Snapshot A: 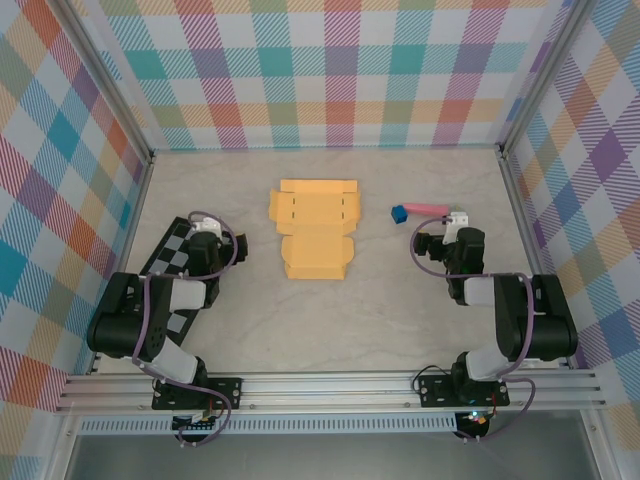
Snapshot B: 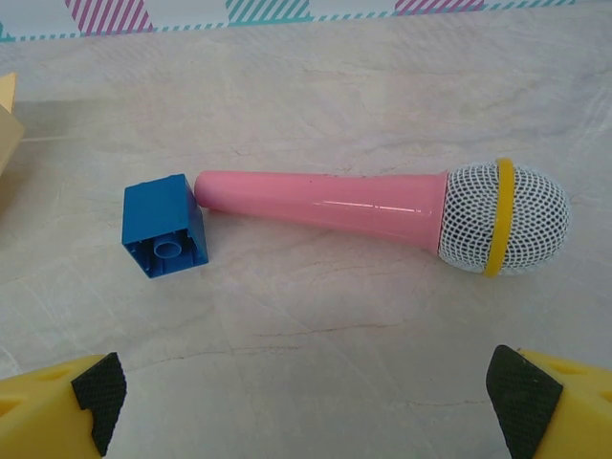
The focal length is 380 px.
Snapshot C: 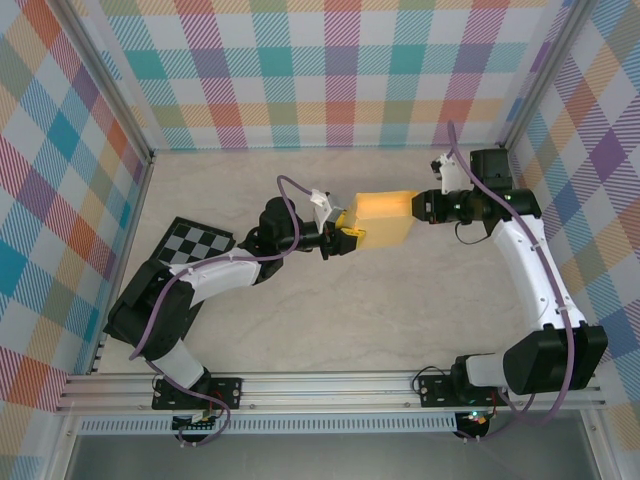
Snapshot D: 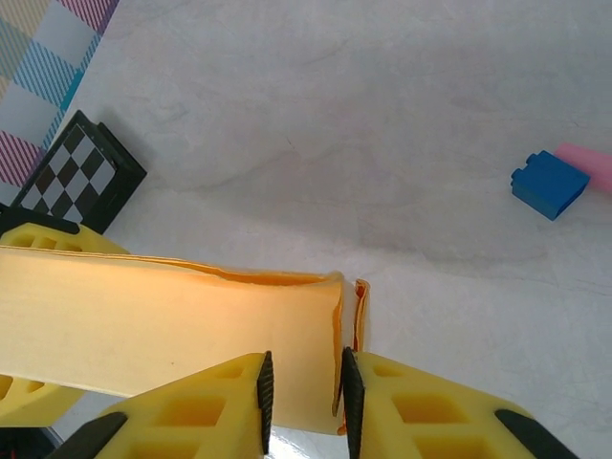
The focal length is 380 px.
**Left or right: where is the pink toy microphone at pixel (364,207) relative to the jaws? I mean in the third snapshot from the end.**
right

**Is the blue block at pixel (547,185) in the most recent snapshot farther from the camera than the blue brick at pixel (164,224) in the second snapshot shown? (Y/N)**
Y

